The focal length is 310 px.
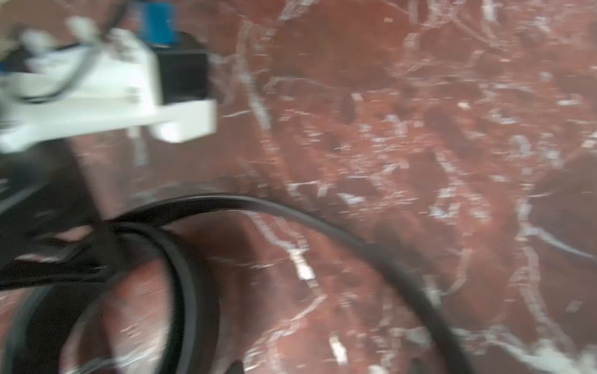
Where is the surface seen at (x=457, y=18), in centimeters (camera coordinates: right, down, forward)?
(13.8, -13.5, 25.9)

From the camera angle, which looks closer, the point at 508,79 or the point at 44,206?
the point at 44,206

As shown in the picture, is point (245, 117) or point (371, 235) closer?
point (371, 235)

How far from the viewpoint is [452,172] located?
0.694 feet

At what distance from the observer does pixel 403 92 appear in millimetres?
242

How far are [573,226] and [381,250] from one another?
12.6 cm

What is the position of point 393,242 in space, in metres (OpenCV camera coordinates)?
(0.065, 0.035, 0.201)

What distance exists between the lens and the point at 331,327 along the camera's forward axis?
19.0cm

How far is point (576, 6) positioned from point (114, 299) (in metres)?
0.420

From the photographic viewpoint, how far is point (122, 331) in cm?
21.3

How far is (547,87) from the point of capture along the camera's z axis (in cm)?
22.1

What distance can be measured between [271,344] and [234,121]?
0.530 feet

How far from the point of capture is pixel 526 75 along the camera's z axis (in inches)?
8.99

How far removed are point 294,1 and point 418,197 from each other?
0.211m

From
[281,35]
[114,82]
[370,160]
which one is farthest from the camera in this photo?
[281,35]

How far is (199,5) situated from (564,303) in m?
0.375

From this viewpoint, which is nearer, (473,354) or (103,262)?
(473,354)

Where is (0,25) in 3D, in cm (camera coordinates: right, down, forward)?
(-31.0, -15.6, 35.6)

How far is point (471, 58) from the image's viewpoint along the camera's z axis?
0.242 metres

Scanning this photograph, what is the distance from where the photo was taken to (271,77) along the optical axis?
27.0 centimetres

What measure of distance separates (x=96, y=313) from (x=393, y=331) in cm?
20.1

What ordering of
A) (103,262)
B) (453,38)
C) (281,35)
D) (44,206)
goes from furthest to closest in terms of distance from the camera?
(281,35) → (453,38) → (103,262) → (44,206)

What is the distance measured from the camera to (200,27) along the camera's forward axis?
0.306 m
